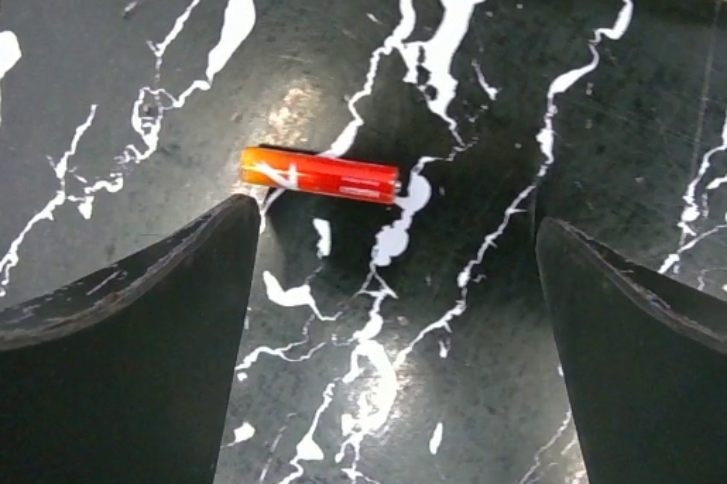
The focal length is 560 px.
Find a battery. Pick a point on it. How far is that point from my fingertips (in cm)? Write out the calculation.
Where the fingertips would meet: at (394, 236), depth: about 14.9 cm
Battery: at (292, 171), depth: about 14.8 cm
Forward = object depth - fingertip depth = 14.8 - 14.9 = -0.1 cm
Right of the fingertips: about -2.7 cm
Down from the fingertips: about -1.7 cm
Total distance = sqrt(forward^2 + right^2 + down^2) = sqrt((-0.1)^2 + (-2.7)^2 + (-1.7)^2) = 3.2 cm
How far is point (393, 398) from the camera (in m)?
0.164
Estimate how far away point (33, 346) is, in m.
0.062
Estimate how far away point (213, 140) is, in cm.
16.0
